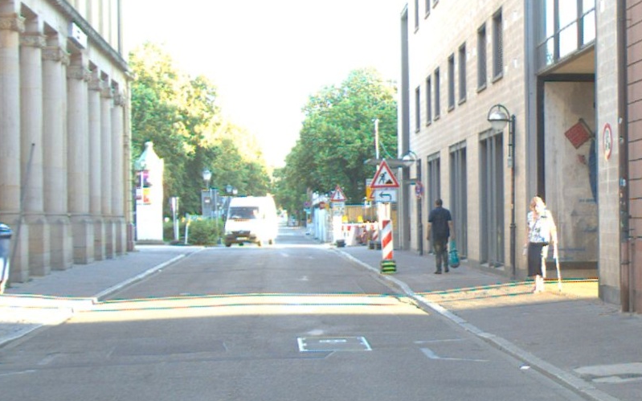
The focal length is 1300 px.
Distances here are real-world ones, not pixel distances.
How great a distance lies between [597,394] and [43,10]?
87.9 ft

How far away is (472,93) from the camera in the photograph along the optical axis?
115 feet

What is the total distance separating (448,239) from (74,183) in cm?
1423

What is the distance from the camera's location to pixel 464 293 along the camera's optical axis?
25087mm

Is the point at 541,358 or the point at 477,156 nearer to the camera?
the point at 541,358

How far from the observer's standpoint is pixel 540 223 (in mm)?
24028

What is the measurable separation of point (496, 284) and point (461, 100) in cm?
1120

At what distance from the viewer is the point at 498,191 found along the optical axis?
3243cm

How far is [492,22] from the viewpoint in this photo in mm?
31622

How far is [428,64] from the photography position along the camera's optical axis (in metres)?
44.6

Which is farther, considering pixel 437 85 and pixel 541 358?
pixel 437 85

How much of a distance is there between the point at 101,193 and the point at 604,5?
99.3 ft

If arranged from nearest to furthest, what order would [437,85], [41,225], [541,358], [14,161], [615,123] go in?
[541,358] → [615,123] → [14,161] → [41,225] → [437,85]

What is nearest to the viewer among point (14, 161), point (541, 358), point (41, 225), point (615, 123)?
point (541, 358)

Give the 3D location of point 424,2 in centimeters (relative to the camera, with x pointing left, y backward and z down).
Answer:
(-369, -4612, -672)

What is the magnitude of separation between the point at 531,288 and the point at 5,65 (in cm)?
1406

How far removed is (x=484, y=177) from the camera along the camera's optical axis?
33932mm

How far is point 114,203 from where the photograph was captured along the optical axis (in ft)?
167

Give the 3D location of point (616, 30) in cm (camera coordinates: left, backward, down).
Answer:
(-458, -1980, -253)

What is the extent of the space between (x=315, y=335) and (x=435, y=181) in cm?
2693

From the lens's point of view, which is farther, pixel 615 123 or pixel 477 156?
pixel 477 156

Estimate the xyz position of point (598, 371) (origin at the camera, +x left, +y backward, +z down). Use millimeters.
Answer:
(-2674, -12353, 1580)

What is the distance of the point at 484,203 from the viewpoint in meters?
33.9
